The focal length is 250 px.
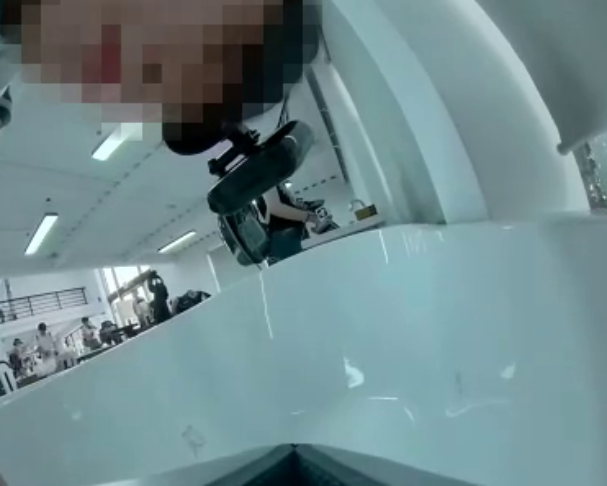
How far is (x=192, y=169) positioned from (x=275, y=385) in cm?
369.9

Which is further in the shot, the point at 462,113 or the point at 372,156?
the point at 372,156

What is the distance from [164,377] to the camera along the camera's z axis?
1.371ft

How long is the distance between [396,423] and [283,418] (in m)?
0.356

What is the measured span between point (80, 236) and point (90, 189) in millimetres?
1367

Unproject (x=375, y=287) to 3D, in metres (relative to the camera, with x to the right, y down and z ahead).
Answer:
(0.214, 0.124, 0.708)

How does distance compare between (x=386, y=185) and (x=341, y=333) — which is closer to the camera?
(x=341, y=333)

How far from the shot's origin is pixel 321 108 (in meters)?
3.150

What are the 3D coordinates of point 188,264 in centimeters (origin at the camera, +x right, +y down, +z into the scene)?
(-259.0, 39.1, 533.1)

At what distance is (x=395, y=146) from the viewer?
1318 millimetres

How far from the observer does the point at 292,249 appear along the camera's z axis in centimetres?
149.5

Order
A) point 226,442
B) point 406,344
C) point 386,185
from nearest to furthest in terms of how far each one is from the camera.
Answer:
point 226,442 < point 406,344 < point 386,185

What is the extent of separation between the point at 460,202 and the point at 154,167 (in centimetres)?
376.6

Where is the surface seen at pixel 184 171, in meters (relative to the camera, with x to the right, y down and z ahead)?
(-1.750, -1.142, 3.590)

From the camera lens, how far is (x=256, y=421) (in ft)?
1.873

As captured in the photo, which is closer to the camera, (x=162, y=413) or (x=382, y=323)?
(x=162, y=413)

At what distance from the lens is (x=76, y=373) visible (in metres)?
0.262

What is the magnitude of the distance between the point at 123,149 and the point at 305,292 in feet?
10.158

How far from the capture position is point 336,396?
708 millimetres

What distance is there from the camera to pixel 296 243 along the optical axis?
150.2cm

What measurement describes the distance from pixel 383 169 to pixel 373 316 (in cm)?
132.6

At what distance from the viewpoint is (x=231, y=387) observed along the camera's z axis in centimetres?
58.2

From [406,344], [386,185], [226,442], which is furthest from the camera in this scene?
[386,185]
